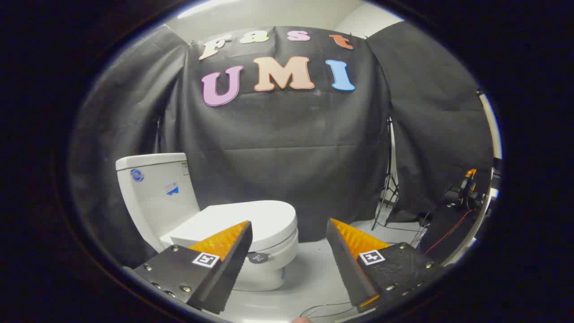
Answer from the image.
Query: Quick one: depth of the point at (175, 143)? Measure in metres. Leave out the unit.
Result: 0.714
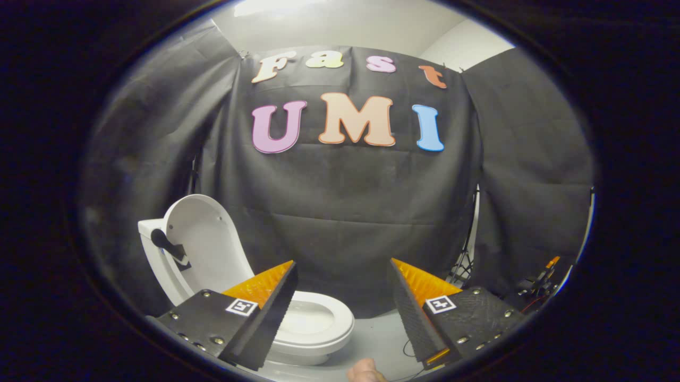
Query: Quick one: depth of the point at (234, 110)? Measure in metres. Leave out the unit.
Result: 0.771
